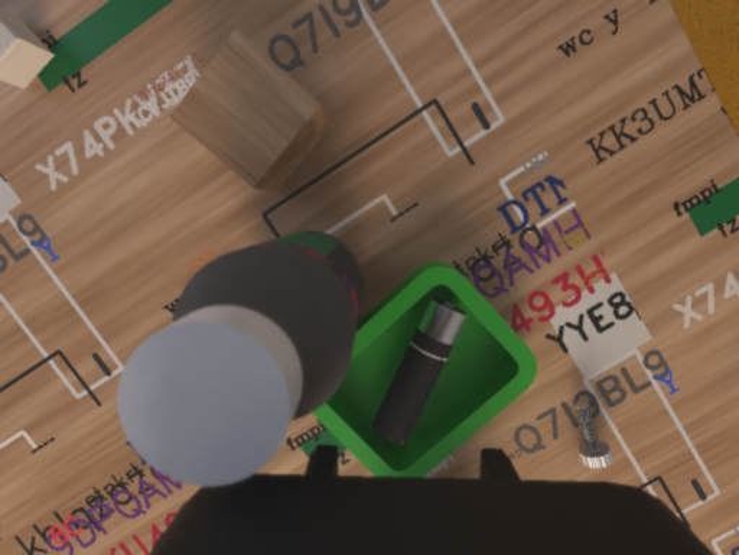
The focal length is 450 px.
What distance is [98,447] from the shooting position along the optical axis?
0.225m

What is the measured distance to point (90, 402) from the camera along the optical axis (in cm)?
22.1

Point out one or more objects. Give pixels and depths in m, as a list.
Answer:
- block (251, 114): 0.163 m
- tray (458, 390): 0.215 m
- bolt (591, 445): 0.212 m
- battery (419, 370): 0.195 m
- bottle (238, 363): 0.076 m

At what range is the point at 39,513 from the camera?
0.231 meters

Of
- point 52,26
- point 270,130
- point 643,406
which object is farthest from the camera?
point 643,406

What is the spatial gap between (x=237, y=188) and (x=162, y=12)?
0.080 metres

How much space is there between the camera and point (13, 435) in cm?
22.4

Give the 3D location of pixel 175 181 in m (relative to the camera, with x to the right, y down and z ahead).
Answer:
(-0.089, -0.044, 0.205)

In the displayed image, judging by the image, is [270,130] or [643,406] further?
[643,406]

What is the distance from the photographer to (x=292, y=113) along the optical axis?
163 millimetres

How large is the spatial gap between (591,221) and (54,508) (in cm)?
30.0

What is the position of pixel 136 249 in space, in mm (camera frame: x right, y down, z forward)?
(-109, -13, 210)

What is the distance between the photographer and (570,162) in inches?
7.96

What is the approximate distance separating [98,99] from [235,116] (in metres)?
0.084

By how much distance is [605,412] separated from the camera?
0.720 ft

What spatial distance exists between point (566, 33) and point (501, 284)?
11.2cm

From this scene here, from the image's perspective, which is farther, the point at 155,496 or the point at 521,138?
the point at 155,496

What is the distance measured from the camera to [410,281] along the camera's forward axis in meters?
0.196
